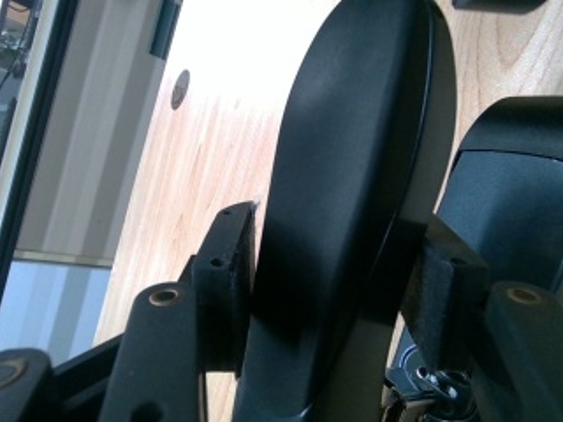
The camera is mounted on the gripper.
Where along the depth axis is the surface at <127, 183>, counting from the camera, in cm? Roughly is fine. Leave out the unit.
149

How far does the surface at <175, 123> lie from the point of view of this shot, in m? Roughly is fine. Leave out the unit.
0.44

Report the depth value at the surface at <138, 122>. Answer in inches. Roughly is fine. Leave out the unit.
58

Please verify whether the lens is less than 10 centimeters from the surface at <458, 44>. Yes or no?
no

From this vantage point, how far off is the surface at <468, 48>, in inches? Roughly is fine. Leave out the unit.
7

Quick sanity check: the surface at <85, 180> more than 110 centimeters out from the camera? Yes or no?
yes

